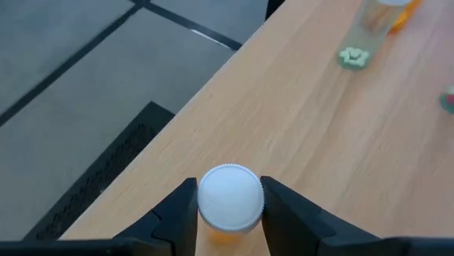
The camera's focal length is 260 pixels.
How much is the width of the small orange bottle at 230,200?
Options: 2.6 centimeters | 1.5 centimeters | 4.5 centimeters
2.6 centimeters
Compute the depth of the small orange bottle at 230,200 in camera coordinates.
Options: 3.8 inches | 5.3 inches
3.8 inches
